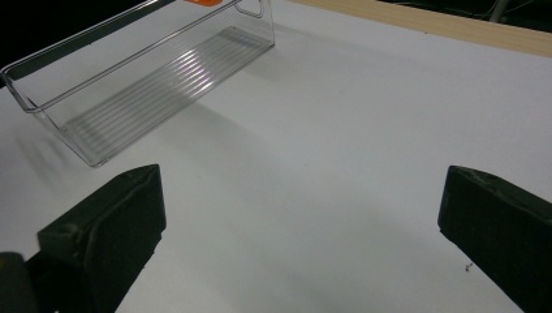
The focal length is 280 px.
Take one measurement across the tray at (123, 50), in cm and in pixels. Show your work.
True span ≈ 25.4 cm
Edge pixels: (42, 120), (269, 15)
Span in the image = √((269 - 42)² + (120 - 15)²) = 250 px
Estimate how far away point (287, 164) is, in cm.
23.4
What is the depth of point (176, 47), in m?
0.382
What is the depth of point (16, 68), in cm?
25.9
